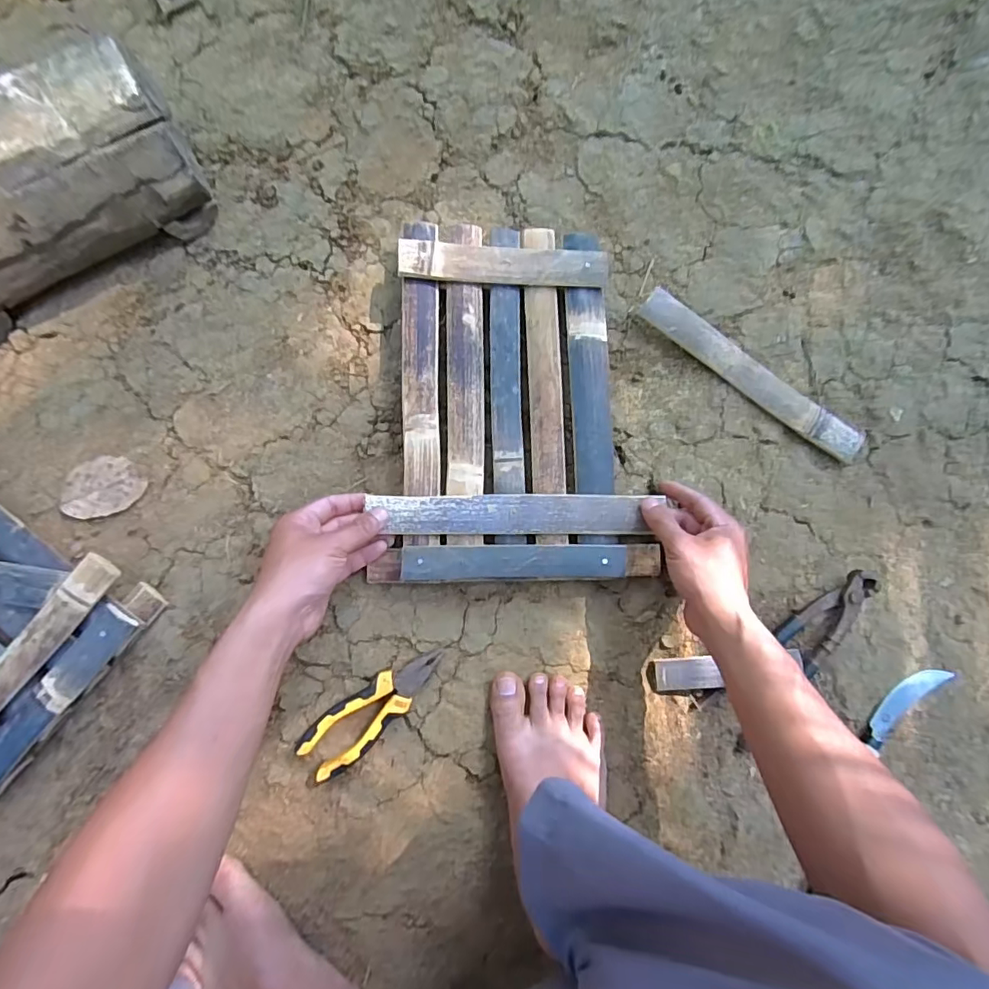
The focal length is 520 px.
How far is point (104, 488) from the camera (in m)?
0.504
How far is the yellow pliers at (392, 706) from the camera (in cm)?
48.3
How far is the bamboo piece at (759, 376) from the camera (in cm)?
55.2
